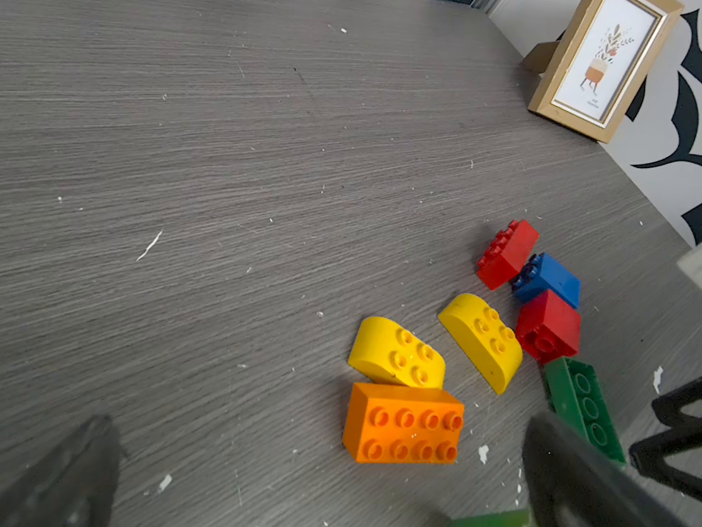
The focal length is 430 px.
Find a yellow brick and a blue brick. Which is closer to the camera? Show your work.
Yellow brick: at (469, 319), depth ≈ 30.3 cm
Blue brick: at (545, 274), depth ≈ 34.9 cm
Compare the depths: 30.3 < 34.9
Closer to the camera: yellow brick
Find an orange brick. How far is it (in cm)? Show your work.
Location: (402, 423)
Edges: (346, 421), (460, 429)
Span in pixels = √((460 - 346)² + (429 - 421)²) = 114 px
True span ≈ 6.4 cm
Depth = focal length · true span / span in pixels = 430 · 6.4 / 114 = 24.1 cm
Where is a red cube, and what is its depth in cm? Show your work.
Location: (550, 322)
Edges: (529, 354), (570, 305)
Span in pixels = √((570 - 529)² + (354 - 305)²) = 64 px
True span ≈ 4.8 cm
Depth = focal length · true span / span in pixels = 430 · 4.8 / 64 = 32.2 cm
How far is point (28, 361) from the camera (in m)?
0.197
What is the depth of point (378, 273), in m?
0.317
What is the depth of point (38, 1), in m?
0.333
